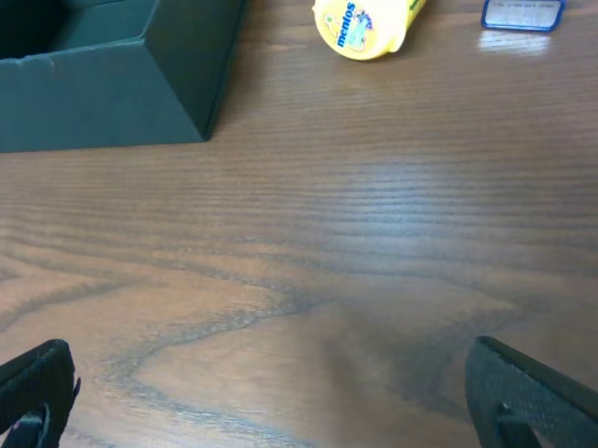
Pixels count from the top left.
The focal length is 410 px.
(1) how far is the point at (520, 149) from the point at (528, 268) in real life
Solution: Roughly 6.4 cm in a straight line.
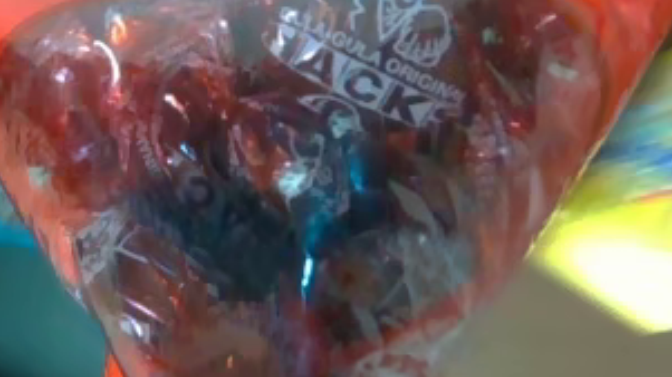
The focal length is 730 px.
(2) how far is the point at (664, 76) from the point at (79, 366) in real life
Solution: Roughly 26.4 cm in a straight line.
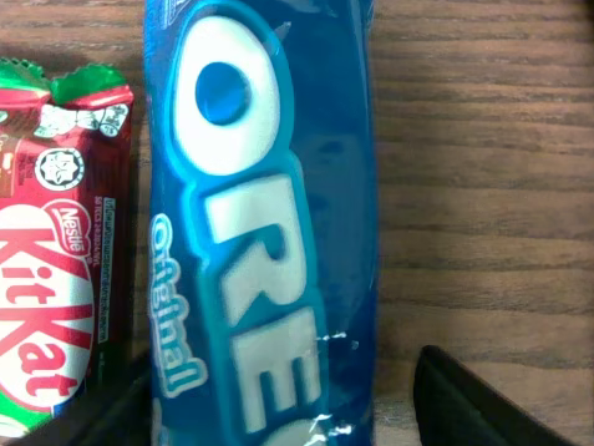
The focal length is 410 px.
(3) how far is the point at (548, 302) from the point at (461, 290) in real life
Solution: Roughly 2.6 cm in a straight line.
